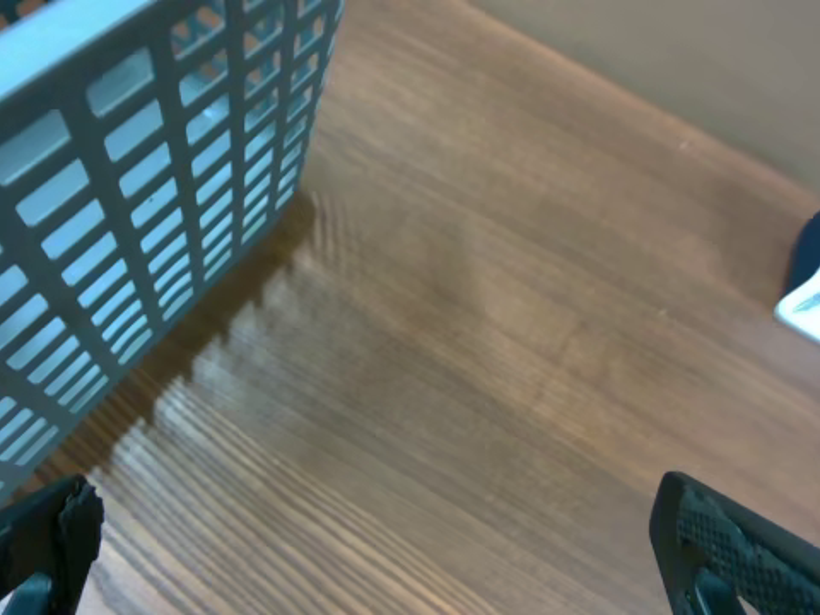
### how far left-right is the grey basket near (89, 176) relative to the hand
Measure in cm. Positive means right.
-10

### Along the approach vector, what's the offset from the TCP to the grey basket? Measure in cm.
12

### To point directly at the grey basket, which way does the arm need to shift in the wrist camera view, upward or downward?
up

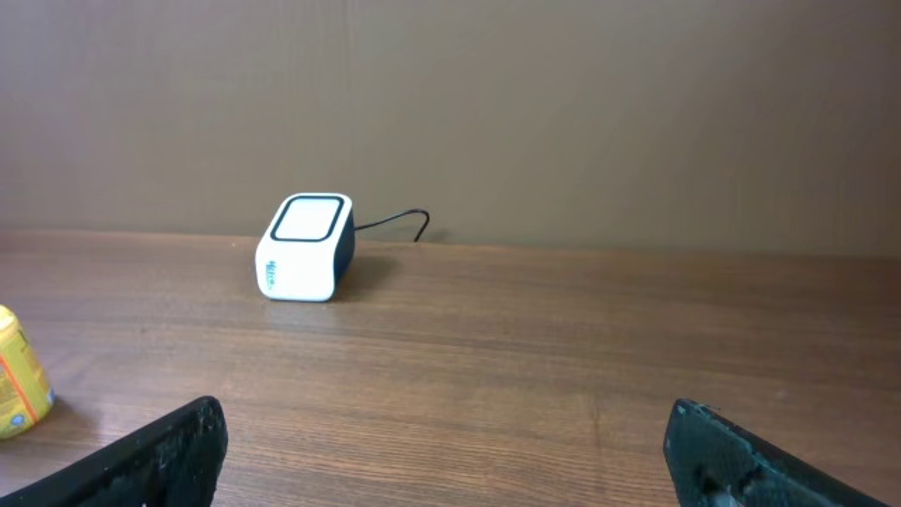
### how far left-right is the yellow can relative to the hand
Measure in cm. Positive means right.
-32

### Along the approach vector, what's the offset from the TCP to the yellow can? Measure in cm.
19

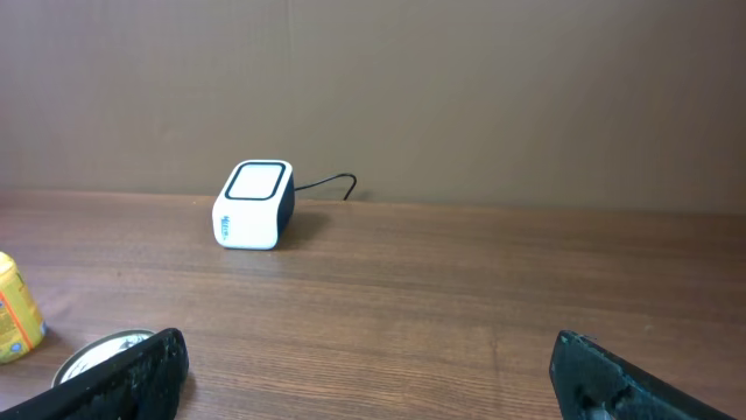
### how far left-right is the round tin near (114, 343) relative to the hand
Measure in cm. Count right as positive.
-21

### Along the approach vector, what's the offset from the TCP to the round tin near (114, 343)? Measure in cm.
16

